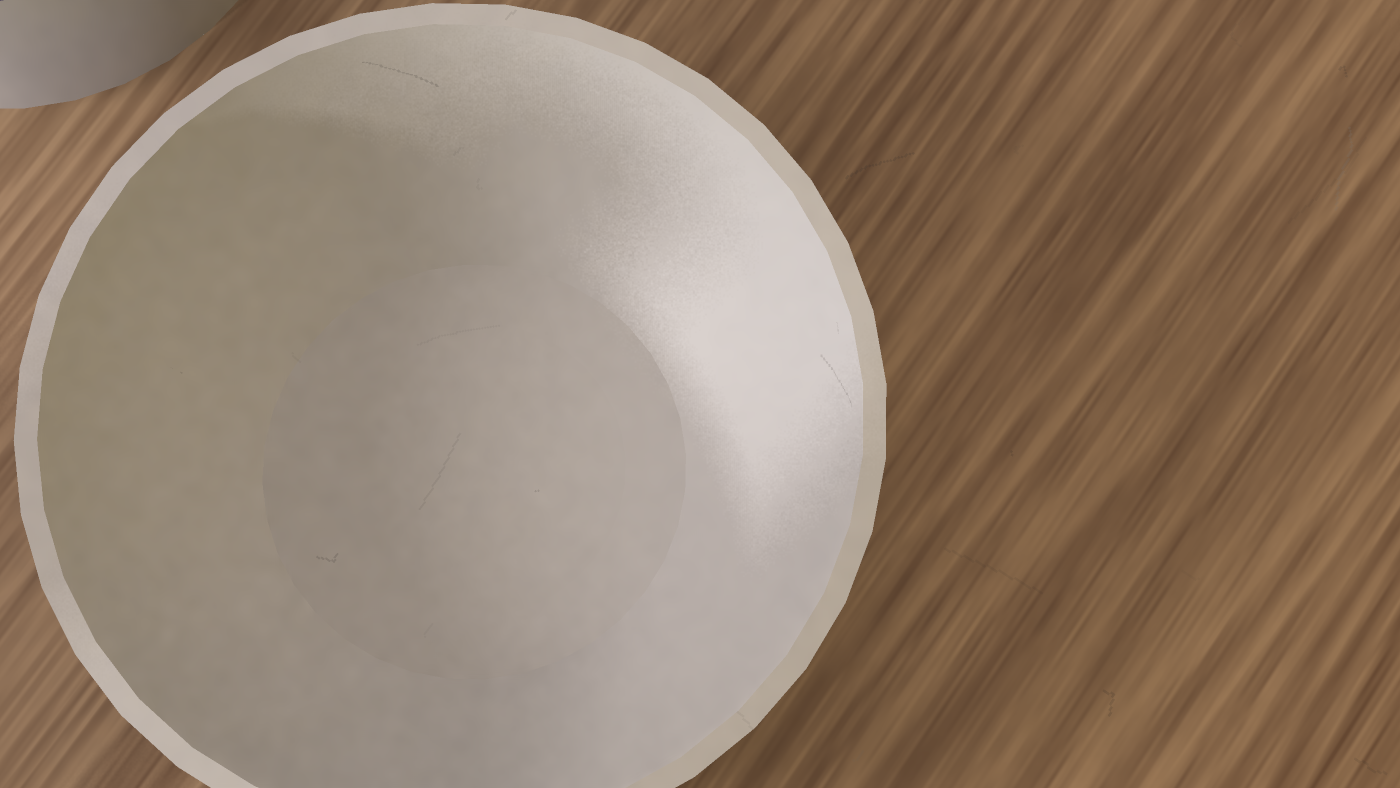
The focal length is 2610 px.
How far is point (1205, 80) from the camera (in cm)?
39.0
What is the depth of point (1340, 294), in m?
0.383
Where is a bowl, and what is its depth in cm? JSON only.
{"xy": [451, 414], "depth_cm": 37.4}
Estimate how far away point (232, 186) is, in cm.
36.2
